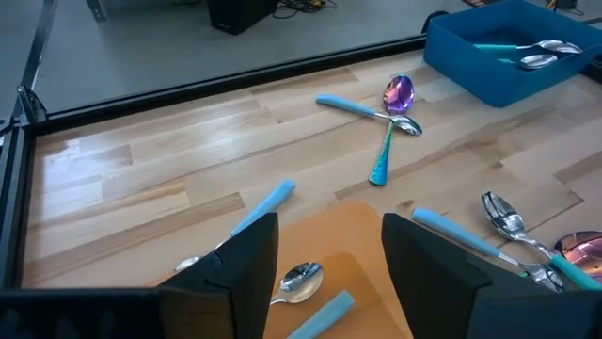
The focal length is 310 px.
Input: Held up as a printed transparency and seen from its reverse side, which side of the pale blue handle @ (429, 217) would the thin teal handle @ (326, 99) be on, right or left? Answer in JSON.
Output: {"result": "right"}
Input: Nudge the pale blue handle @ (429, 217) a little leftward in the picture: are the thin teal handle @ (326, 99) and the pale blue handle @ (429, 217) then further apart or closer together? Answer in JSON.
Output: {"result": "closer together"}
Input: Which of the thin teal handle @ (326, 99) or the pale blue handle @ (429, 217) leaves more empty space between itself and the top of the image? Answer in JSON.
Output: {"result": "the pale blue handle"}
